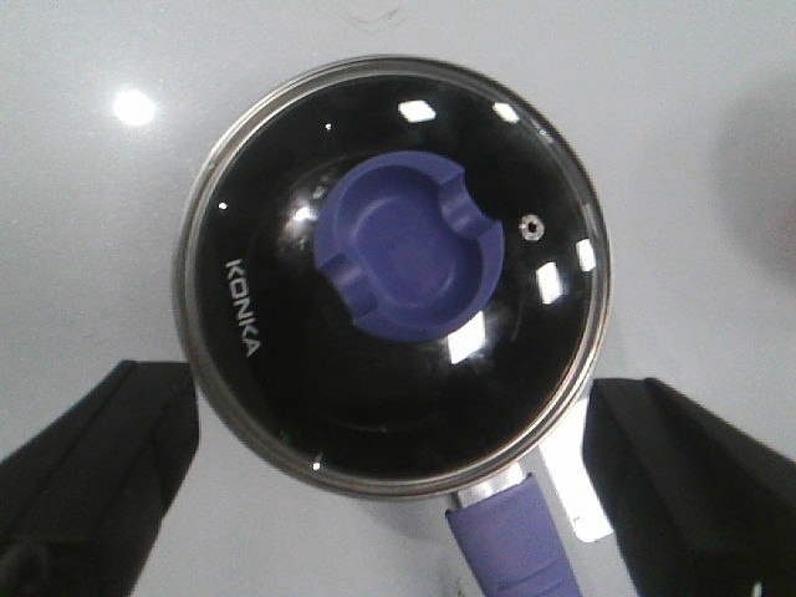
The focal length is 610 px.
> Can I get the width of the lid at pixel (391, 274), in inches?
approx. 6.7 in
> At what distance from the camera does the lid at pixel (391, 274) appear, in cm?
approx. 19.5 cm
